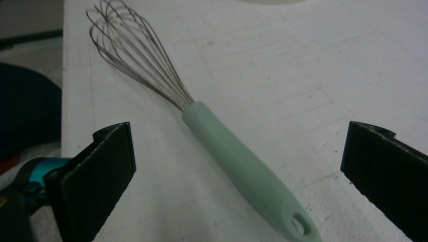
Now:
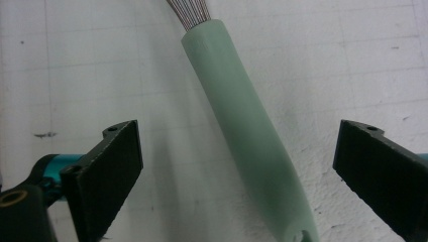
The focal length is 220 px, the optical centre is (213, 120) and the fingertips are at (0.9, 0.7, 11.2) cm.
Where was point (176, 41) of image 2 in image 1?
[177, 123]
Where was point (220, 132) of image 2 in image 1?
[219, 170]
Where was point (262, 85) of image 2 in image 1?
[238, 135]
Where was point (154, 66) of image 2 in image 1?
[166, 140]
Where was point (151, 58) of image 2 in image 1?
[163, 136]
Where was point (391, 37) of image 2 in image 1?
[305, 92]
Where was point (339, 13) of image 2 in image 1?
[270, 87]
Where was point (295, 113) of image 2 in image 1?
[265, 146]
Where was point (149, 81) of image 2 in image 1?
[164, 149]
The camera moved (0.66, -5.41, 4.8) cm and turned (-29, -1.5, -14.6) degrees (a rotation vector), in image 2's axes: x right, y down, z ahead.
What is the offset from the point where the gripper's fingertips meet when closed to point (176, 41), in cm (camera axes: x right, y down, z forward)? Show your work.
In image 1: (177, 123)
Lens distortion: small
Without the rotation = (177, 123) rotated by (29, 1.5, 14.6) degrees = (194, -7)
Disparity in y = -7 - 41 = -48 px
Pixels from centre = -7 - 120 = -127 px
Depth = (focal length × move down - pixels from centre × move ahead) / disparity = (220 × (-5.41) - (-127) × 4.8) / (-48) = (-1190.2 - (-609.6)) / (-48) = -580.6 / (-48) = 12.1 cm
Right of the camera = (x - centre x) × depth / focal length = (176 - 213) × 12.1 / 220 = -2.0 cm
Down from the camera = (y - centre y) × depth / focal length = (41 - 120) × 12.1 / 220 = -4.3 cm
Offset = (right, down, depth) - fingertips = (-2.0, -4.3, 12.1) - (0.9, 0.7, 11.2) = (-2.9, -5.0, 0.9) cm
Between the fingers? no
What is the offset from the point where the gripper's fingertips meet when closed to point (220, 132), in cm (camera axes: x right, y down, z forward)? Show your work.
In image 1: (219, 170)
Lens distortion: small
Without the rotation = (219, 170) rotated by (29, 1.5, 14.6) degrees = (227, 58)
Disparity in y = 58 - 132 = -74 px
Pixels from centre = 58 - 120 = -62 px
Depth = (focal length × move down - pixels from centre × move ahead) / disparity = (220 × (-5.41) - (-62) × 4.8) / (-74) = (-1190.2 - (-297.6)) / (-74) = -892.6 / (-74) = 12.1 cm
Right of the camera = (x - centre x) × depth / focal length = (220 - 213) × 12.1 / 220 = 0.4 cm
Down from the camera = (y - centre y) × depth / focal length = (132 - 120) × 12.1 / 220 = 0.7 cm
Offset = (right, down, depth) - fingertips = (0.4, 0.7, 12.1) - (0.9, 0.7, 11.2) = (-0.5, 0.0, 0.9) cm
Between the fingers? maybe
